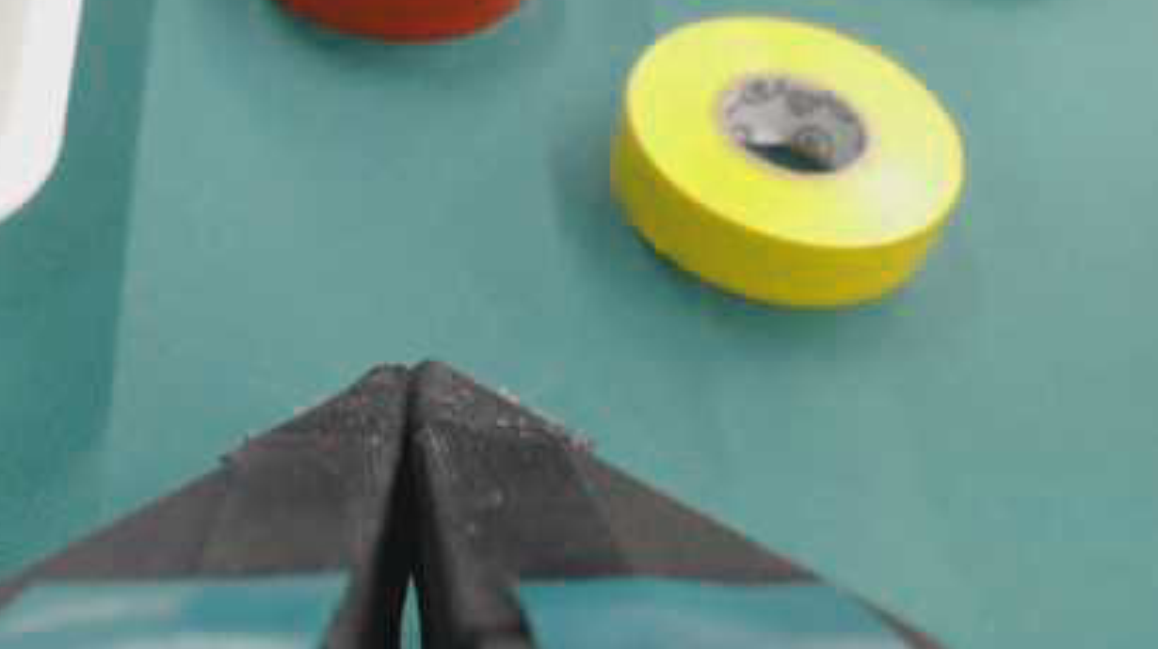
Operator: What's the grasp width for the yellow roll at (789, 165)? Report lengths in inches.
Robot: 2.7 in.
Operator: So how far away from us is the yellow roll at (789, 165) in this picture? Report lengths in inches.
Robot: 15.7 in.
